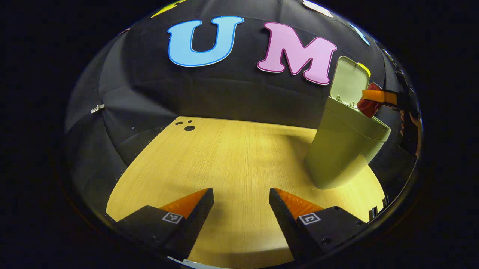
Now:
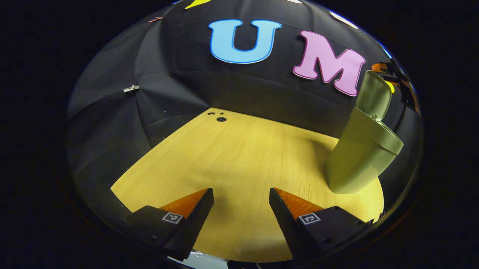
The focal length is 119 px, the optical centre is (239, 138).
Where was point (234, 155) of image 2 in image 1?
[207, 166]
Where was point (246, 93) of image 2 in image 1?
[211, 96]
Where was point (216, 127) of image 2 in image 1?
[186, 136]
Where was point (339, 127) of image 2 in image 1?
[315, 118]
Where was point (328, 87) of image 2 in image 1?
[297, 78]
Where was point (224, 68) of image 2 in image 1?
[184, 73]
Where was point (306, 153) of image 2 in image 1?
[284, 150]
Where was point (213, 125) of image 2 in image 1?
[183, 135]
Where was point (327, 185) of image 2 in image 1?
[312, 182]
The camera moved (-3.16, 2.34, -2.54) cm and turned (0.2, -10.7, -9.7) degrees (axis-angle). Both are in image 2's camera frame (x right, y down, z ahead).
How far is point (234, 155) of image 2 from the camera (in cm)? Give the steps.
Same point in image 1: (207, 166)
Lens distortion: too large to triangulate
Depth ≈ 41.3 cm
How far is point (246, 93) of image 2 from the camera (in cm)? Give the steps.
Same point in image 1: (211, 96)
Lens distortion: too large to triangulate
Depth ≈ 57.2 cm
